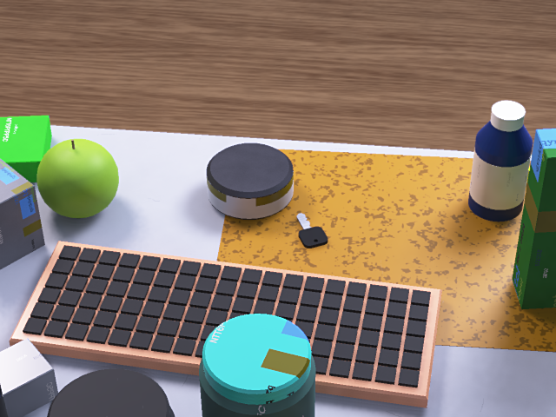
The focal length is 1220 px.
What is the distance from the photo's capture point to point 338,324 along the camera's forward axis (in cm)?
105.1

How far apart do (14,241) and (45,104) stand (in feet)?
5.250

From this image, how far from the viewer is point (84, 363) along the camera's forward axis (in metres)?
1.038

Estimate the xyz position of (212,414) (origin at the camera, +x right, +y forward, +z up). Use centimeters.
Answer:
(-4.7, 87.4, -14.8)

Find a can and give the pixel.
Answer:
(249,181)

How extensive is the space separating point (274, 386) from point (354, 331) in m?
0.208

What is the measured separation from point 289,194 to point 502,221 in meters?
0.207

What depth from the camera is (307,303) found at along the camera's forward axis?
3.498 ft

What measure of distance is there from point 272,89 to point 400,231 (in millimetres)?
1582

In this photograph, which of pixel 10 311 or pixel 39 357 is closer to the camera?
pixel 39 357

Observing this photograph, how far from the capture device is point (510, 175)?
1136 millimetres

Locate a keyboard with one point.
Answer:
(201, 294)

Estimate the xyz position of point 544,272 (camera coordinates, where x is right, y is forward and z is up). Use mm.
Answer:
(230, 1053, -55)

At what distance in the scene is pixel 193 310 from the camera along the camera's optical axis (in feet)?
3.480

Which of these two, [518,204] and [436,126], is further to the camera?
[436,126]

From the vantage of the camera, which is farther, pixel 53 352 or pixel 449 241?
pixel 449 241

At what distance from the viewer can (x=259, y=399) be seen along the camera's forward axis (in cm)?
84.6

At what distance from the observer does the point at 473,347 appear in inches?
41.27

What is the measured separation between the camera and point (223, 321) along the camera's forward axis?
105.1cm
